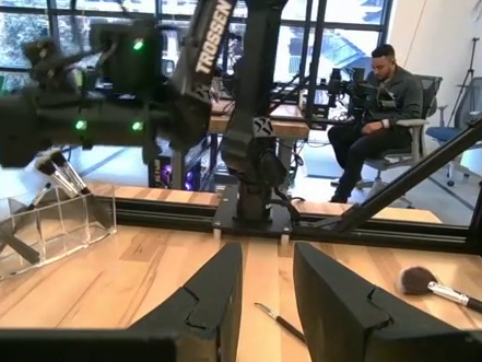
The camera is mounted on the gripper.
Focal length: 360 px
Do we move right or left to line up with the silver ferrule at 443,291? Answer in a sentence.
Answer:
For alignment with the silver ferrule at 443,291, the direction of travel is right.
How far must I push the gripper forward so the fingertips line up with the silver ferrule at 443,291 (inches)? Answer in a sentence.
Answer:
In the gripper's forward direction, the gap from the tips to the silver ferrule at 443,291 measures 11 inches.
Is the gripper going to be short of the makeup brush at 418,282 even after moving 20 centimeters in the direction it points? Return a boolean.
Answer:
true
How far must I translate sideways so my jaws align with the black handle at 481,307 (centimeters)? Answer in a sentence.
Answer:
To be in line with the black handle at 481,307, the fingertips should slide 27 centimeters right.
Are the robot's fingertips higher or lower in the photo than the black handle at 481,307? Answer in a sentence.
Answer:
The robot's fingertips are higher in the photo.
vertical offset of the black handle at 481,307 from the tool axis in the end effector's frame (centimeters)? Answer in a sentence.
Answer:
The gripper's vertical error to the black handle at 481,307, expressed in its own frame, is 21 centimeters down.
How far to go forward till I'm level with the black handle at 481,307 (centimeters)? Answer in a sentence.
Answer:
Projected onto the approach axis, the distance from the fingertips to the black handle at 481,307 comes to 25 centimeters.
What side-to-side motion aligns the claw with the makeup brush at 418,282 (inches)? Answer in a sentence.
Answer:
In the left-right direction, the makeup brush at 418,282 is displaced from the claw by 9 inches right.
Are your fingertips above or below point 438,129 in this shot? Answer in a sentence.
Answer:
The fingertips appear below point 438,129 in the shot.
